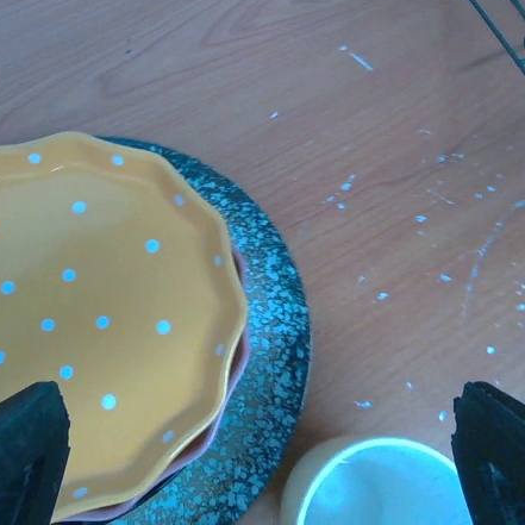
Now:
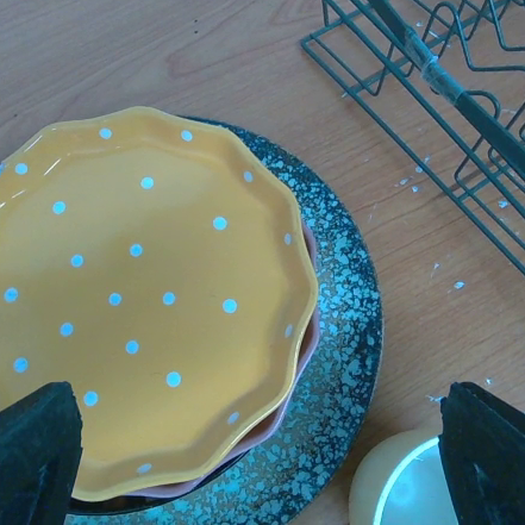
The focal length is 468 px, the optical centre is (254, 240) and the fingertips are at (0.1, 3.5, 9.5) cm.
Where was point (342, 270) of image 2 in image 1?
[273, 286]
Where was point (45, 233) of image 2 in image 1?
out of view
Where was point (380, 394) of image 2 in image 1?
[311, 403]
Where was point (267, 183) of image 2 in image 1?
[197, 207]
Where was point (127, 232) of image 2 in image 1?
[59, 258]
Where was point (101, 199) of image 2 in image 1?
[31, 224]
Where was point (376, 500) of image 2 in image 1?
[301, 503]
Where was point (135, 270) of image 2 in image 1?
[67, 296]
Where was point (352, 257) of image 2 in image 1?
[282, 274]
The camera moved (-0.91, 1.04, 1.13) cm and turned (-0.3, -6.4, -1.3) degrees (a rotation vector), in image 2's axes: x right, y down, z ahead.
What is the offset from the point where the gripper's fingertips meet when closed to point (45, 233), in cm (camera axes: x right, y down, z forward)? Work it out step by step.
Match in image 1: out of view, so can't triangulate
Depth by eye ≈ 25.4 cm
Right of the camera = (x - centre x) * depth / focal length = (45 - 254) * 25.4 / 468 = -11.3 cm
Down from the camera = (y - centre y) * depth / focal length = (233 - 240) * 25.4 / 468 = -0.4 cm
From the fingertips = (right, down, depth) - fingertips = (-11.3, -0.4, 25.4) - (0.1, 3.5, 9.5) = (-11.4, -3.9, 15.9) cm
Would closing now pinch that exact spot? no
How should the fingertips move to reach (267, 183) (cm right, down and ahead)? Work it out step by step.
Match in image 1: (197, 207)
Lens distortion: small
Without the rotation = (197, 207) rotated by (0.3, 6.4, 1.3) degrees = (250, 204)
Parallax in y = 204 - 183 = 21 px
Pixels from centre = 204 - 240 = -36 px
Depth = (focal length * move down - pixels from centre * move ahead) / parallax = (468 * 1.04 - (-36) * 1.13) / 21 = (486.72 - (-40.68)) / 21 = 527.4 / 21 = 25.1 cm
Right of the camera = (x - centre x) * depth / focal length = (267 - 254) * 25.1 / 468 = 0.7 cm
Down from the camera = (y - centre y) * depth / focal length = (183 - 240) * 25.1 / 468 = -3.1 cm
From the fingertips = (right, down, depth) - fingertips = (0.7, -3.1, 25.1) - (0.1, 3.5, 9.5) = (0.6, -6.6, 15.6) cm
Would closing now pinch that exact spot? no
